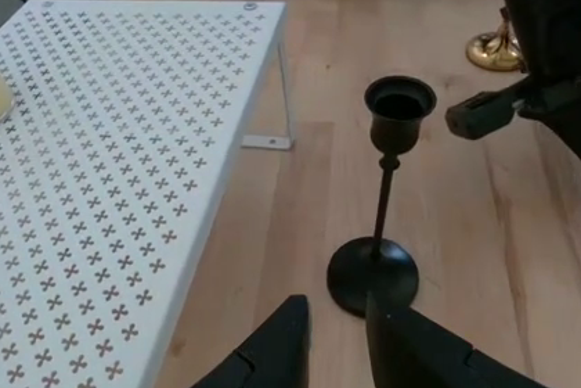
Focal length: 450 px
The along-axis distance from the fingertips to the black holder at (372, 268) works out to 209mm.
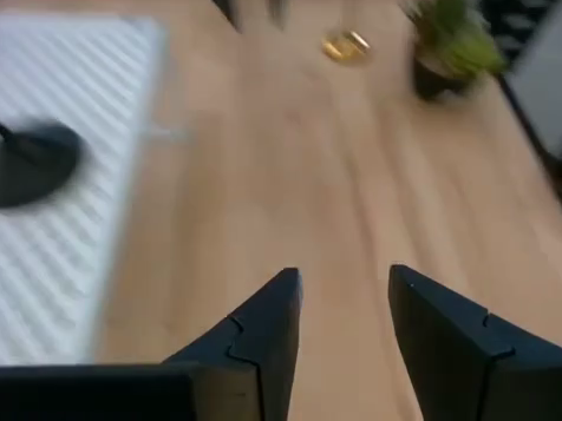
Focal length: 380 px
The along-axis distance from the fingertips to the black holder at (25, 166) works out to 123mm.
